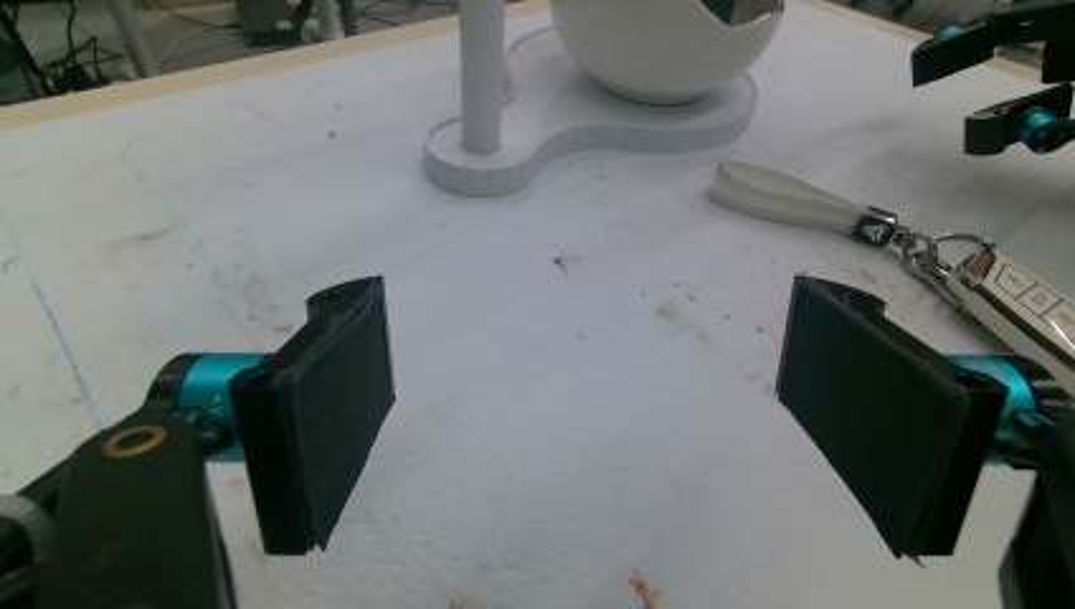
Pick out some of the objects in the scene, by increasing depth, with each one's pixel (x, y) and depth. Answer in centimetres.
1. white wrist strap keychain: [1035, 320]; 21.9 cm
2. white plastic stand: [495, 105]; 26.8 cm
3. white bowl: [647, 52]; 29.0 cm
4. white plastic stand: [551, 110]; 31.7 cm

